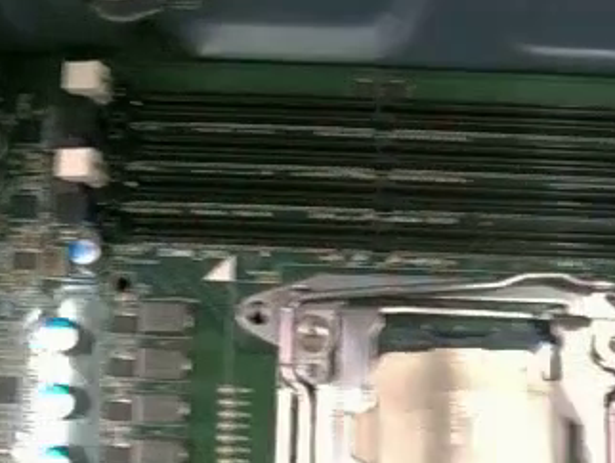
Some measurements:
Is the cpu at (463, 442) less than 30 cm from the camera? Yes or no?
Answer:
Yes.
Straight-line distance, the spot at pixel (228, 108) to the cpu at (463, 442)?
Answer:
~9.8 cm.
From this vantage point, how far off is the spot at pixel (113, 326)?
Answer:
~17.6 cm.
Camera-to-spot at pixel (459, 201) range?
Answer:
~19.0 cm.
What is the depth value of the spot at pixel (531, 111)?
Answer:
~19.7 cm.
I want to know how far the spot at pixel (170, 370) is from the camera.
Answer:
~16.9 cm.
What is the distance between the camera and the spot at pixel (228, 108)?
Answer:
~19.1 cm.
distance from the spot at pixel (459, 201) to the spot at pixel (531, 111)?
Answer:
~3.0 cm.
